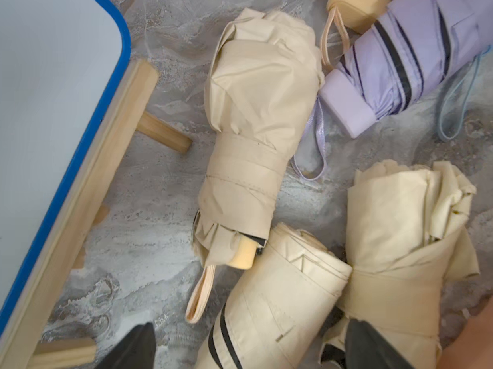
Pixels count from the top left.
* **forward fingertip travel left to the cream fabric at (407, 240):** 7 cm
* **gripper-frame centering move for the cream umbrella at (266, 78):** right 1 cm and up 6 cm
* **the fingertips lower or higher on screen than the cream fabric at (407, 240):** lower
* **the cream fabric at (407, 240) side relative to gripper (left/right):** right
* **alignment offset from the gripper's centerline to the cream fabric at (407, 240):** right 10 cm and down 2 cm
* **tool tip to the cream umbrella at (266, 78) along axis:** 12 cm
